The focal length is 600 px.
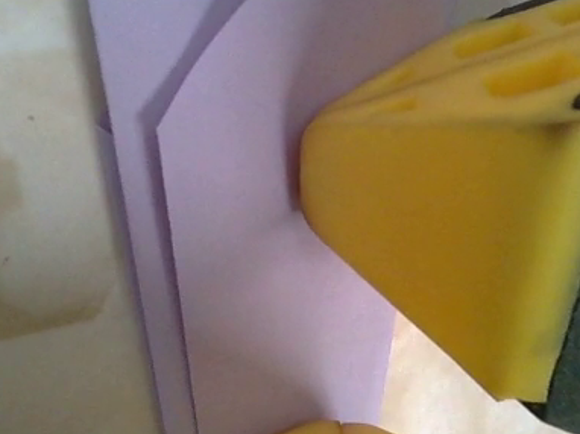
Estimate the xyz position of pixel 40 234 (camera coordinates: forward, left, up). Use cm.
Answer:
(6.5, 2.6, -0.2)

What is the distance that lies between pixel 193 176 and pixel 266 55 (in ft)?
0.059

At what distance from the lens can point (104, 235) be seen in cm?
6.9

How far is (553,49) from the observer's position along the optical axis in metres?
0.066

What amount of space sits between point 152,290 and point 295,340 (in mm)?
24

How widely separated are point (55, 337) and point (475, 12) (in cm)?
9.0

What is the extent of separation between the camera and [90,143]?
0.222 ft

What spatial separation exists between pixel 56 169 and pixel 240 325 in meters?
0.031

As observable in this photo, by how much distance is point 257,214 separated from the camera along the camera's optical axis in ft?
0.259

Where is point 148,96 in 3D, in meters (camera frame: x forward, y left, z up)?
(0.069, 0.016, 0.014)

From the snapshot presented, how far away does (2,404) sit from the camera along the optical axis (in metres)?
0.064

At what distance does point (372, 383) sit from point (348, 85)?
1.93 inches

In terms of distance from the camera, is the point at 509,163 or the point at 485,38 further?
the point at 485,38

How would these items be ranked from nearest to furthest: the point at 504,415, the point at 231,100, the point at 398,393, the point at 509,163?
the point at 509,163, the point at 231,100, the point at 398,393, the point at 504,415

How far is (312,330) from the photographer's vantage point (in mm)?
89

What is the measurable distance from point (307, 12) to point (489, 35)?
2.7 centimetres

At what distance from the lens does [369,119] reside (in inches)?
2.68

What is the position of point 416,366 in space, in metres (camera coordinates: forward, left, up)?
(0.108, -0.023, -0.028)

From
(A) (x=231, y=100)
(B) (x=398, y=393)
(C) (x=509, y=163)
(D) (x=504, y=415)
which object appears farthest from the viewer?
(D) (x=504, y=415)

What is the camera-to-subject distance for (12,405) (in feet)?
0.212

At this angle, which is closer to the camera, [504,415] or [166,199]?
[166,199]

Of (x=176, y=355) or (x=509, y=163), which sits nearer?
(x=509, y=163)

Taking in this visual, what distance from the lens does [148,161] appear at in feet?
0.230
